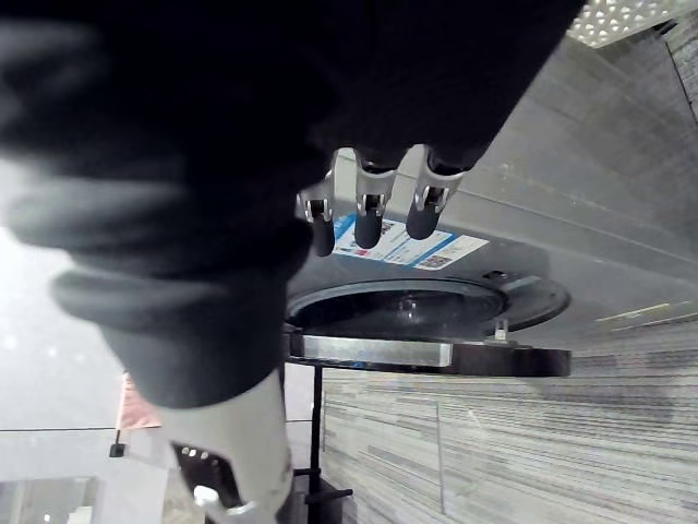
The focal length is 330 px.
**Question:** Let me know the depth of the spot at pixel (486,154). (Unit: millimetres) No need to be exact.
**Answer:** Approximately 276 millimeters.

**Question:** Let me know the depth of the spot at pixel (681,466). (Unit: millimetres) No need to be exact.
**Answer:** Approximately 506 millimeters.

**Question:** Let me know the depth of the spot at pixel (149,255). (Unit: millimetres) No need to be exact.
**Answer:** Approximately 51 millimeters.

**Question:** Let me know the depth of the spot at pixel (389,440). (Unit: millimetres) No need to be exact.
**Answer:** Approximately 1131 millimeters.

